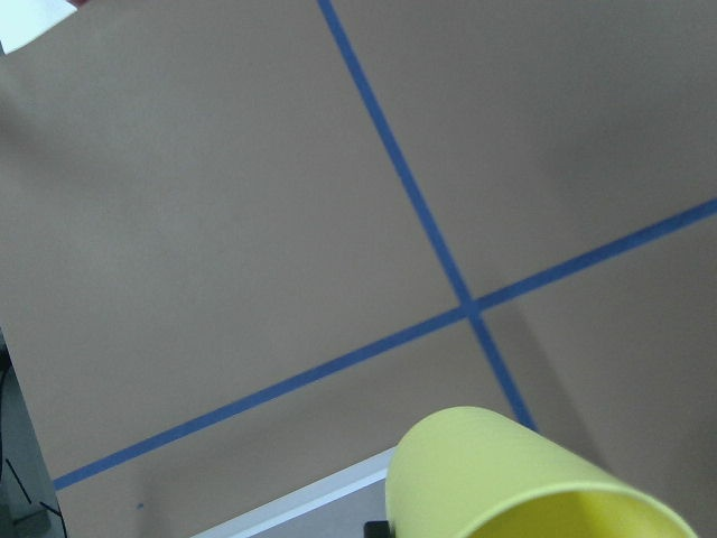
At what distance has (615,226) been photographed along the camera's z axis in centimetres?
34.9

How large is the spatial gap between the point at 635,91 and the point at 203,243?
13.24 inches

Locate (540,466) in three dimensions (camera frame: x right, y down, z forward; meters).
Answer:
(0.047, 0.050, 0.135)

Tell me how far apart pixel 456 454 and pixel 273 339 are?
10.70 inches

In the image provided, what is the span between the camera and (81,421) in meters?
0.445

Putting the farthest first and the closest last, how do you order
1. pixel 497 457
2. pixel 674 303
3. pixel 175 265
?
pixel 175 265 > pixel 674 303 > pixel 497 457

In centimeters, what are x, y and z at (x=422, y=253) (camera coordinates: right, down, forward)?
(4.7, -1.3, 38.0)

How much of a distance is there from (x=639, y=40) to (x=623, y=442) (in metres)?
0.268

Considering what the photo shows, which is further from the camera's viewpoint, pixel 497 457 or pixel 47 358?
pixel 47 358

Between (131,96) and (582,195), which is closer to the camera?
(582,195)

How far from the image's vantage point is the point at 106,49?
0.456 m

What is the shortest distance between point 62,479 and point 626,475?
0.447m

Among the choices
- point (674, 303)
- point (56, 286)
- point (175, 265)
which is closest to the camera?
point (674, 303)

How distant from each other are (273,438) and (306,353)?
0.233 ft

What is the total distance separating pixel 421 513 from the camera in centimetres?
13.2

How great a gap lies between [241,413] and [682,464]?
0.310 meters

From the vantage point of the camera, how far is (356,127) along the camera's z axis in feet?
1.301

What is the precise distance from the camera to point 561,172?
0.359 metres

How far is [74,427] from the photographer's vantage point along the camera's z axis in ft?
1.465

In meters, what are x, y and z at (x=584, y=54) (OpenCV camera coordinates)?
(0.155, -0.150, 0.358)

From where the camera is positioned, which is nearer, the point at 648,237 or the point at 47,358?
the point at 648,237

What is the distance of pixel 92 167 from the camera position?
1.491ft

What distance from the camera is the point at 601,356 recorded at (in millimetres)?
348
